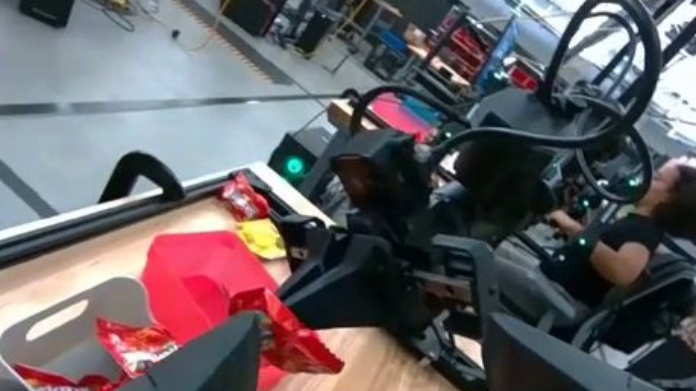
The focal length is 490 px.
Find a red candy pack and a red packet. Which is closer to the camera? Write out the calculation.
Red candy pack: pixel (249, 205), depth ~ 77.1 cm
Red packet: pixel (138, 347), depth ~ 40.3 cm
Comparison: 40.3 < 77.1
Closer to the camera: red packet
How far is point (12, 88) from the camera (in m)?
2.201
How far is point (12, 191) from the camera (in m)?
1.736
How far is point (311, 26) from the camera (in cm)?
528.8
